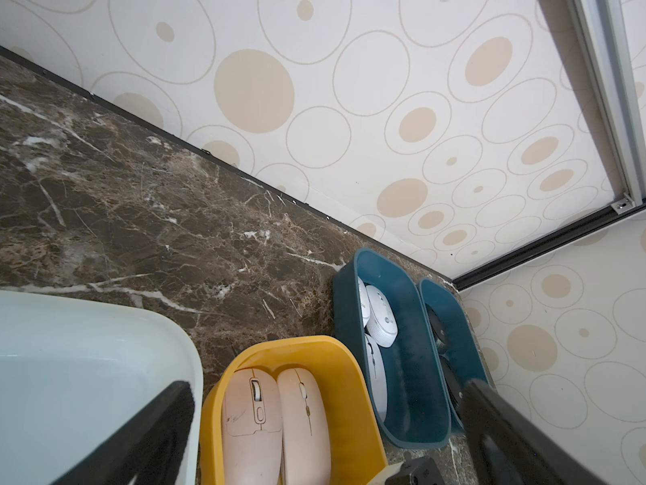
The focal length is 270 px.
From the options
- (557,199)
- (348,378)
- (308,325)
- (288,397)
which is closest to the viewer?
(288,397)

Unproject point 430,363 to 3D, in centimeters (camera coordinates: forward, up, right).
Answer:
(41.0, -17.3, 16.4)

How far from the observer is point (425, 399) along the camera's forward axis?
0.39 meters

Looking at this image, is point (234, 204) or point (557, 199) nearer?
point (234, 204)

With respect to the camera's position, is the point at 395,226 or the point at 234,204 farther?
the point at 395,226

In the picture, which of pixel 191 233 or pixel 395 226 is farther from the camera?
pixel 395 226

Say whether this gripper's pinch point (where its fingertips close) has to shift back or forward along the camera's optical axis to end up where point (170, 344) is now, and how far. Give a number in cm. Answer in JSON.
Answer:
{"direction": "forward", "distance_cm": 10.5}

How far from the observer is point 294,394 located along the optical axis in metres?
0.28

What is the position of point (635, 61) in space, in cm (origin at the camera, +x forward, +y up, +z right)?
(37.3, 23.6, 43.7)

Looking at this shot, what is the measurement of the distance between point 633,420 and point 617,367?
8.9cm

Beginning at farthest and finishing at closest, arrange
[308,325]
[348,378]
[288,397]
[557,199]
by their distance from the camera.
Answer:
[557,199]
[308,325]
[348,378]
[288,397]

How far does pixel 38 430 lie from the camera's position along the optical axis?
0.578 ft

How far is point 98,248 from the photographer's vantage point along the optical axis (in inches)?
9.71

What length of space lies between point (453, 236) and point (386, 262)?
31.0cm

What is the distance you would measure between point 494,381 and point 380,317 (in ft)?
1.74

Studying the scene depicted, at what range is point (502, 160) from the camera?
1.643 feet

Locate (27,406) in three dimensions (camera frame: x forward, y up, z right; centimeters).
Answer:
(17.8, -10.1, -19.4)

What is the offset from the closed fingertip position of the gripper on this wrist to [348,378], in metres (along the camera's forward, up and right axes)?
(0.202, -0.090, 0.027)

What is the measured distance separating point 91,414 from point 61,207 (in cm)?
16.7

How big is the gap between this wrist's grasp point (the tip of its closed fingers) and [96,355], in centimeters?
20.4

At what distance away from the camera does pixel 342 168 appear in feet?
1.58

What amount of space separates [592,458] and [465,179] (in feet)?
1.98

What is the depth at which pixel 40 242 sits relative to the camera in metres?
0.22

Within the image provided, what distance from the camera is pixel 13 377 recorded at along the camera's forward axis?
7.06 inches

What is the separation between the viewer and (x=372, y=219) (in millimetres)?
599

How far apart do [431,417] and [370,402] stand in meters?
0.15

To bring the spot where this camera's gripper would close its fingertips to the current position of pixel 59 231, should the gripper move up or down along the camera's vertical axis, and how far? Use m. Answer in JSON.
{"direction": "up", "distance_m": 0.059}
